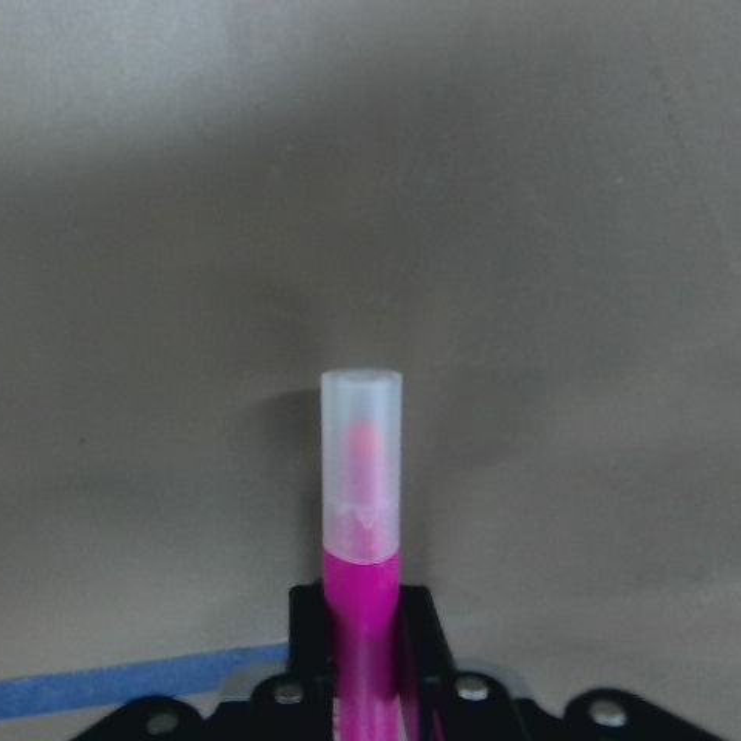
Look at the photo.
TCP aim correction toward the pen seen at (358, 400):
0.1 in to the left / 2.1 in up.
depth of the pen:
5.4 in.
